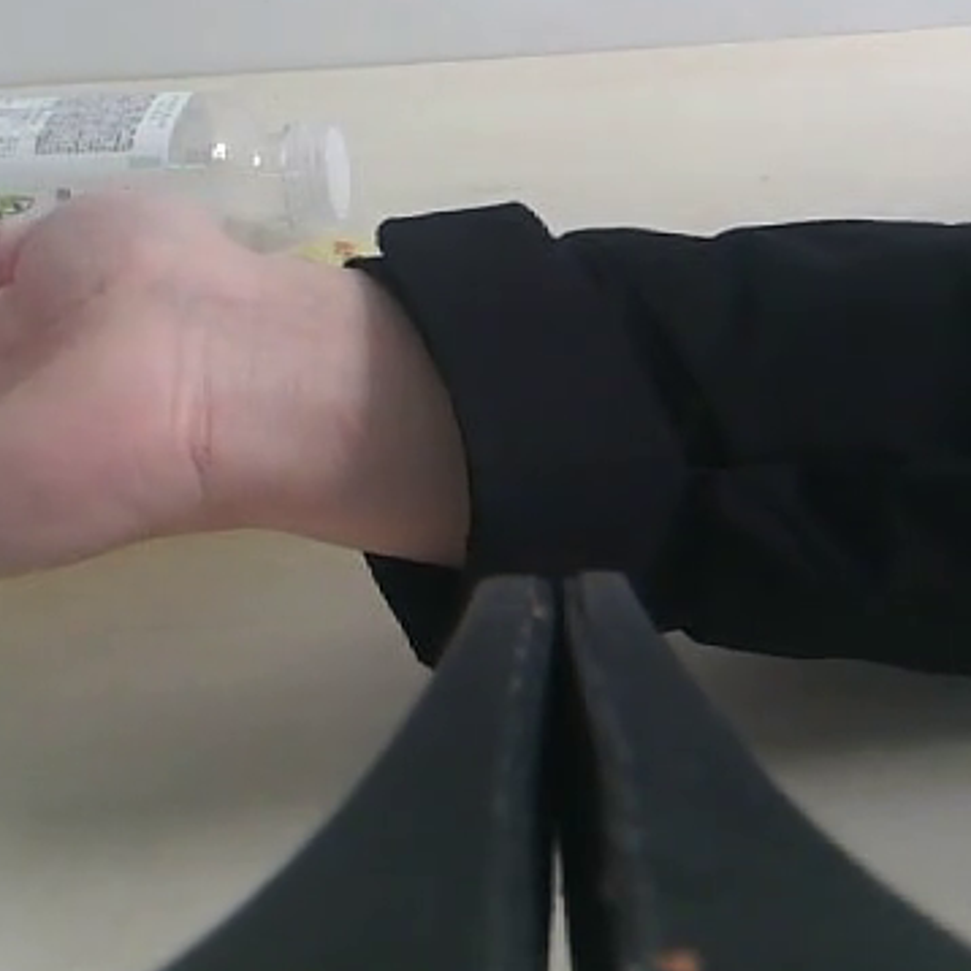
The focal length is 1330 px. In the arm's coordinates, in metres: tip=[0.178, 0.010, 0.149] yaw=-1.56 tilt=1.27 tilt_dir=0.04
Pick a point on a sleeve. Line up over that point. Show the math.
Sleeve: pixel (893, 410)
Spot straight below the gripper: below the picture
Error right in the picture ≈ 0.068 m
Error up in the picture ≈ 0.133 m
Picture right, in the arm's axes = (cos(yaw), sin(yaw)) = (cos(-1.56), sin(-1.56)) = (0.011, -1.000)
Picture up, in the arm's axes = (-sin(yaw), cos(yaw)) = (1.000, 0.011)
Move = error right * picture right + error up * picture up = 0.068 * (0.011, -1.000) + 0.133 * (1.000, 0.011) = (0.134, -0.067) m
New position = tip + move = (0.178, 0.010) + (0.134, -0.067) = (0.312, -0.057) m
Length of the move = sqrt(0.134^2 + (-0.067)^2) = 0.150 m
Lined up before moving (within 0.02 m)? 0.150 >= 0.02, so no
